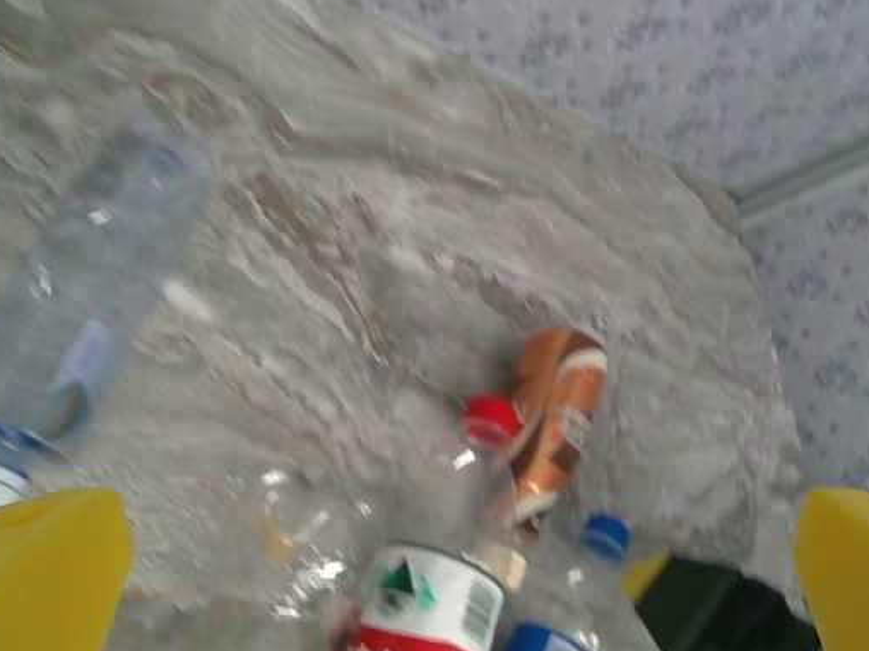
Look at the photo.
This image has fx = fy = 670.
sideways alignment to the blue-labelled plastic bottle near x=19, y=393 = left: 19 centimeters
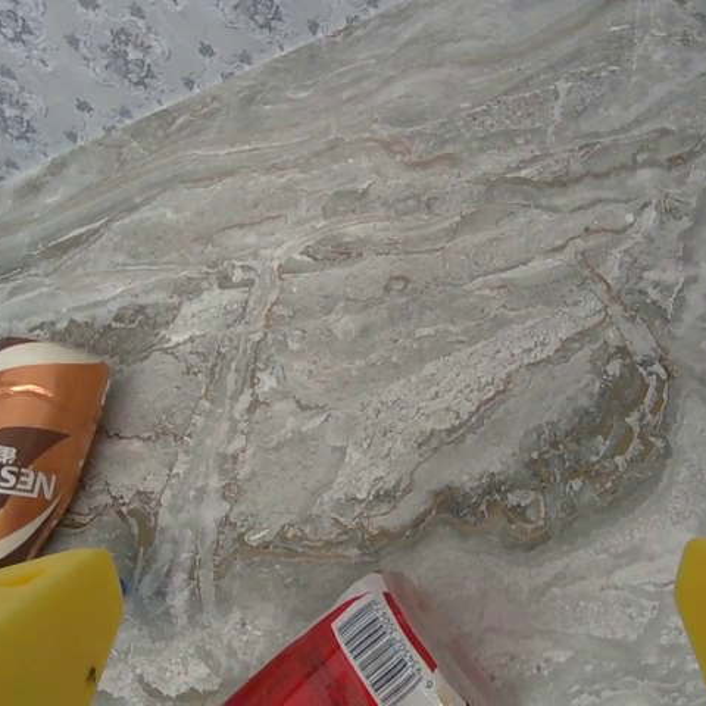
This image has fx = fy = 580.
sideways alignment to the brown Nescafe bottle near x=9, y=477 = left: 18 centimeters
